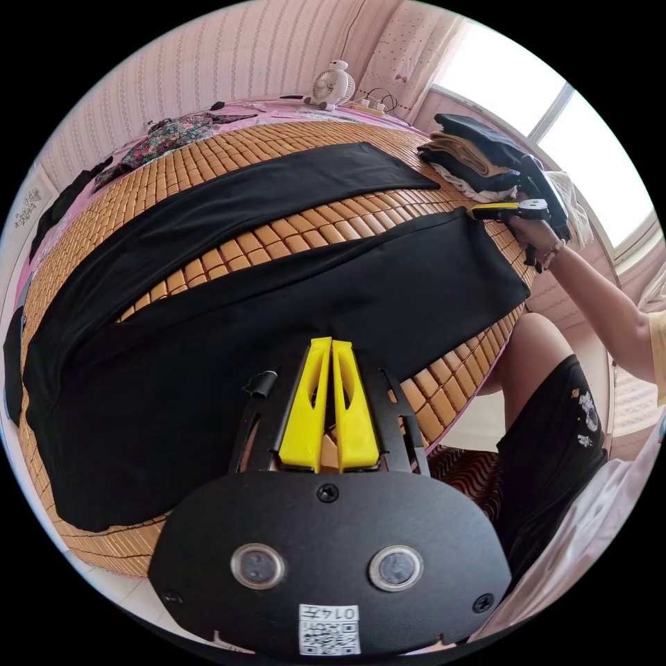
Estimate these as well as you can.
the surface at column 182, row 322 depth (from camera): 19.3 cm
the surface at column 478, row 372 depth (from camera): 25.7 cm
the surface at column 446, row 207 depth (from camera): 40.0 cm
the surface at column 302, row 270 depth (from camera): 24.6 cm
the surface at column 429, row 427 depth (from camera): 21.4 cm
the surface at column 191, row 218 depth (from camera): 23.7 cm
